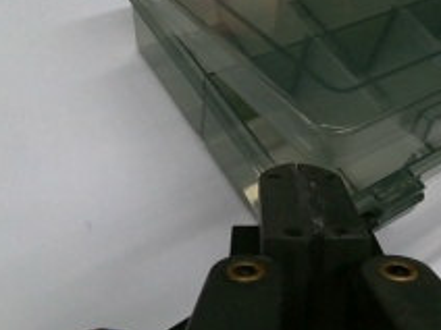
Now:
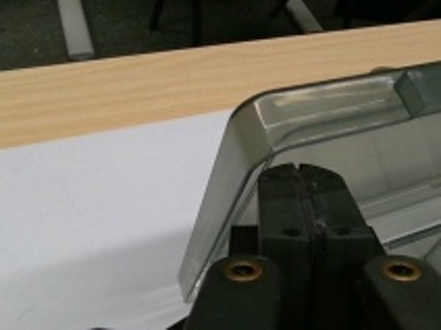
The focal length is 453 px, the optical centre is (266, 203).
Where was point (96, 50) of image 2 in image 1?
out of view
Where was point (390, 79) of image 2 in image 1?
moved
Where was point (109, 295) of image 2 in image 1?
[36, 14]
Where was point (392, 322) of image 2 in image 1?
on the gripper
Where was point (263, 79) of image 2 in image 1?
out of view
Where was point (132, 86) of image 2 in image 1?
out of view
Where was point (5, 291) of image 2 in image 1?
out of view
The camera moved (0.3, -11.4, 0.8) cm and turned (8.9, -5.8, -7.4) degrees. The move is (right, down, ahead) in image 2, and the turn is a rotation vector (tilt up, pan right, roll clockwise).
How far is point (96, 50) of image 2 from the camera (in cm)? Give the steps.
Match in image 1: out of view, so can't triangulate
Estimated depth: about 134.2 cm
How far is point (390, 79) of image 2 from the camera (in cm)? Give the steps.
Match in image 1: it moved, so can't triangulate
Estimated depth: about 9.7 cm
